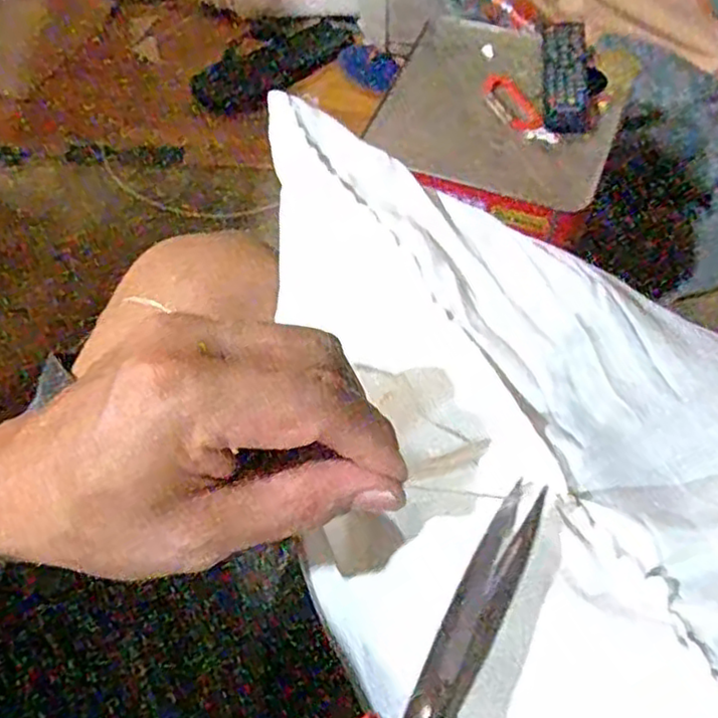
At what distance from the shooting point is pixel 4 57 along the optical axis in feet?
3.749

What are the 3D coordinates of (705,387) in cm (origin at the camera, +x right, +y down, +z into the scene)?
(14.4, 1.2, 29.4)

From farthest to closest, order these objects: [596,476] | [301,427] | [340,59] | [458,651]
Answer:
[340,59]
[596,476]
[458,651]
[301,427]

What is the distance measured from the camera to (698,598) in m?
0.246

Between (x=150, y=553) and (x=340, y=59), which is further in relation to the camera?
(x=340, y=59)

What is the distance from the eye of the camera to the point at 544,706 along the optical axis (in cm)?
24.1

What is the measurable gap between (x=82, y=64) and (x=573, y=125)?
2.815 ft

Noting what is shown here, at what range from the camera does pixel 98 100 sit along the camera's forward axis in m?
1.168

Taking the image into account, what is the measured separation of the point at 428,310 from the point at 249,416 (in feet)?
0.365

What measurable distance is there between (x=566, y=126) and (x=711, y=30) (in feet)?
1.454

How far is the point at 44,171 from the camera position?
1.150 m

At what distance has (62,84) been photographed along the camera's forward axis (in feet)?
3.789

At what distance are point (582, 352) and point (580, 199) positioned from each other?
0.407 m

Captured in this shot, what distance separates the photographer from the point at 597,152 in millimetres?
660

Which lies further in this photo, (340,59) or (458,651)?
(340,59)

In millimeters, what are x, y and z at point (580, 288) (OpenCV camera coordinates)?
(94, -30, 300)

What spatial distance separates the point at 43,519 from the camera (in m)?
0.211

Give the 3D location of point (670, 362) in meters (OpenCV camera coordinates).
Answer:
(0.130, 0.001, 0.296)

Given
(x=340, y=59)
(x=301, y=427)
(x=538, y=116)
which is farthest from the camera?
(x=340, y=59)

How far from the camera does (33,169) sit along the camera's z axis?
1138 millimetres

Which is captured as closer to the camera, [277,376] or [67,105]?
[277,376]

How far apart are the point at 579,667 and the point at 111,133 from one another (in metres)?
1.178

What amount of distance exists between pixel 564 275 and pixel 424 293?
66 millimetres
